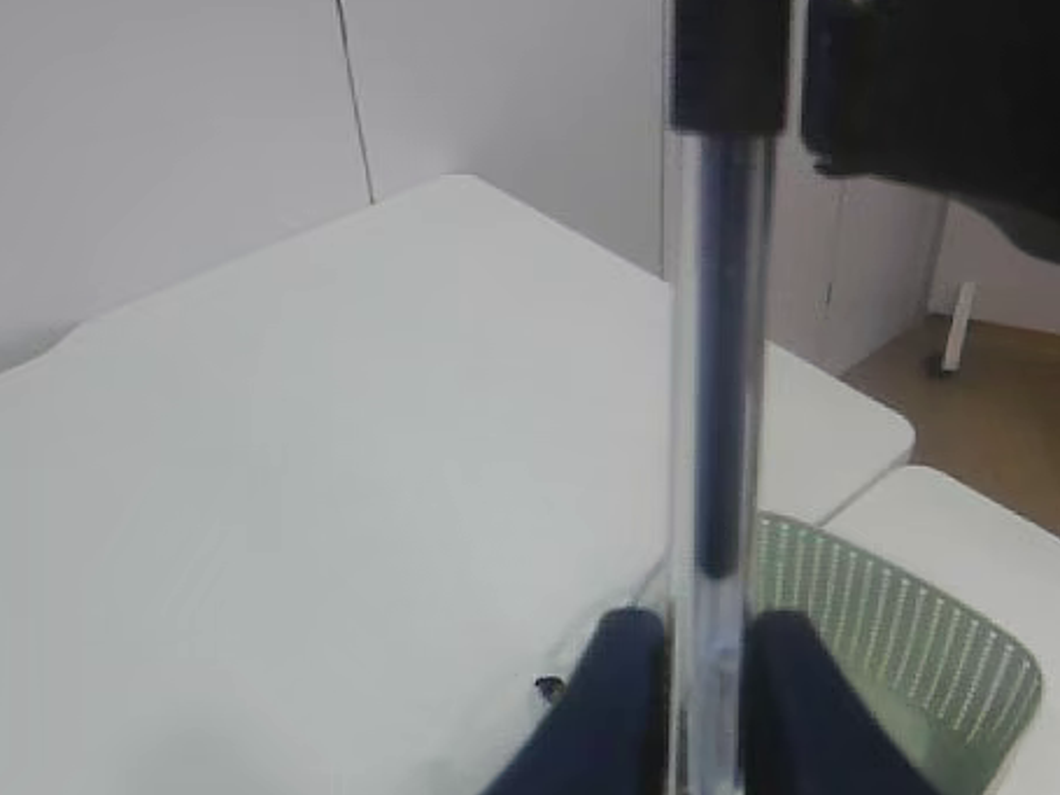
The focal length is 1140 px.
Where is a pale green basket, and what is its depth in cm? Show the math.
Position in the image: (949, 686)
Opposite edges: (780, 516), (1009, 748)
Span in pixels = sqrt((1009 - 780)**2 + (748 - 516)**2) = 326 px
True span ~ 18.1 cm
Distance from the camera = focal length * true span / span in pixels = 1140 * 18.1 / 326 = 63.3 cm
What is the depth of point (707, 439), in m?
0.104
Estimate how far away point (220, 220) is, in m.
1.030
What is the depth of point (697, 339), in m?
0.101
